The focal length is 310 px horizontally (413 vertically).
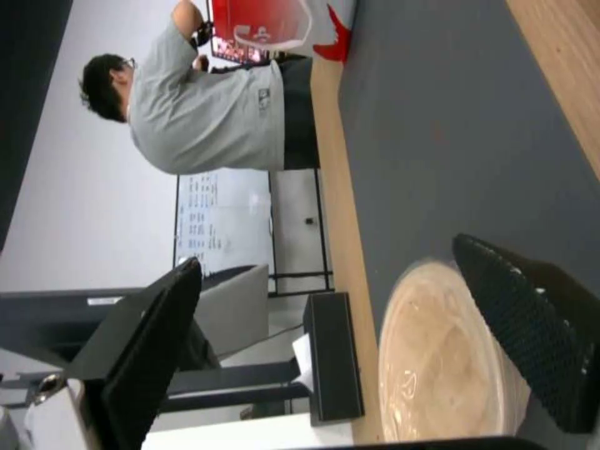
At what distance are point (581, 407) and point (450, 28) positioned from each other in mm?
317

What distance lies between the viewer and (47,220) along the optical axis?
2.724 metres

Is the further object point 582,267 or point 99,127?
point 99,127

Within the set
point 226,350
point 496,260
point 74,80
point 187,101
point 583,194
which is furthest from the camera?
point 74,80

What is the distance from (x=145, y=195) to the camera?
9.606 ft

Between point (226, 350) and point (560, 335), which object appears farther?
point (226, 350)

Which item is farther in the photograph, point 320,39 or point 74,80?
point 74,80

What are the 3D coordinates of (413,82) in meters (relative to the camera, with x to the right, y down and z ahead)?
(0.146, -0.140, 0.386)

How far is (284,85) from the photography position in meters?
1.188

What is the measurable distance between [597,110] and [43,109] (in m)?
4.104

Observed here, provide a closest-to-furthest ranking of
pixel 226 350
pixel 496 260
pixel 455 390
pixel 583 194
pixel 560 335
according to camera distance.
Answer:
1. pixel 560 335
2. pixel 496 260
3. pixel 583 194
4. pixel 455 390
5. pixel 226 350

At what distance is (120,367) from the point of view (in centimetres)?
7.4

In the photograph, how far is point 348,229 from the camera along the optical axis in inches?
27.31

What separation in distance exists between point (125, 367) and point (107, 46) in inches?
169.89

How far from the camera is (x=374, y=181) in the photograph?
528 millimetres

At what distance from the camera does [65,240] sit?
2688 mm

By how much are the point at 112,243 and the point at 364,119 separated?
285.1cm

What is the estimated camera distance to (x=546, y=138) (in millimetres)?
211

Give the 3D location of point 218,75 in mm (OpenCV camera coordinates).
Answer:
(-325, -460, 1220)

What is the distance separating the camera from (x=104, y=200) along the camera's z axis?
2.859 meters

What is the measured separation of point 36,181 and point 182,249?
1.484 metres

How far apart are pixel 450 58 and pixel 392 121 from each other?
0.462 ft

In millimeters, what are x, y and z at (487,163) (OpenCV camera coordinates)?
(167, -43, 267)
